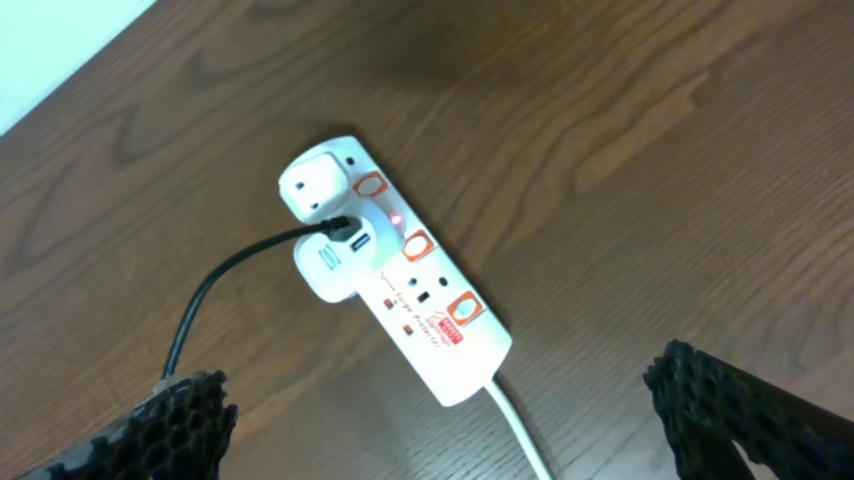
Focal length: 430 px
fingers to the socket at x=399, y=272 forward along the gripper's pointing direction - 19 centimeters
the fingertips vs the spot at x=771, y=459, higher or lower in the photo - higher
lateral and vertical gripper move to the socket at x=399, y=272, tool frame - 2 centimeters to the left / 8 centimeters down
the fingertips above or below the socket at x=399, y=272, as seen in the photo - below
